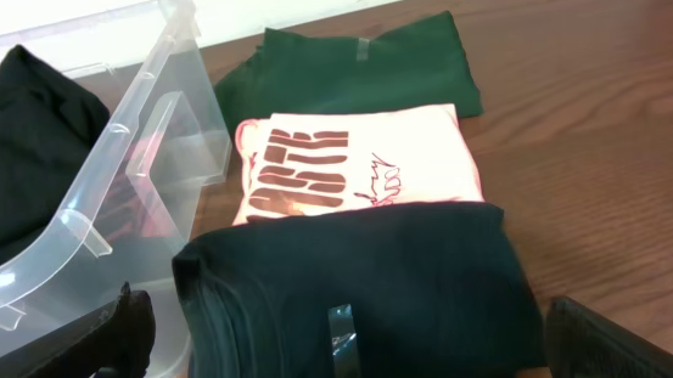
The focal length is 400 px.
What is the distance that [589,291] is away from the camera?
227 millimetres

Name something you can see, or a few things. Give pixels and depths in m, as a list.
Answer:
- dark folded garment (364, 293): 0.209 m

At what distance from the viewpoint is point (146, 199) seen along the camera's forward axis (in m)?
0.235

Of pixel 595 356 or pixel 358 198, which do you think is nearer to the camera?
pixel 595 356

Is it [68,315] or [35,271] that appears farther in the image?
[68,315]

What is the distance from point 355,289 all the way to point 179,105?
189 millimetres

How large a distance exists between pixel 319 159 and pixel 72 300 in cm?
17.7

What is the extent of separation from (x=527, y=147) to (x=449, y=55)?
138 mm

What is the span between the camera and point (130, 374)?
0.292 feet

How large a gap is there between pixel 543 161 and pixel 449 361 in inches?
7.49

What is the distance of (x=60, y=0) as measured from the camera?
0.522 m

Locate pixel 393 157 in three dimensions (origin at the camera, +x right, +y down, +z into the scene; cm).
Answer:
(4.3, -2.4, 29.6)

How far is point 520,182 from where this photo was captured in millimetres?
293

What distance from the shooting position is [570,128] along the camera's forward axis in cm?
32.1

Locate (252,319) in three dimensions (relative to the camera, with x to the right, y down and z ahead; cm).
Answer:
(-4.3, 6.7, 20.7)

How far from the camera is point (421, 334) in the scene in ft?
0.630

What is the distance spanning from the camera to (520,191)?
0.943 feet

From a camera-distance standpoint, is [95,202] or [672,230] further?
[672,230]
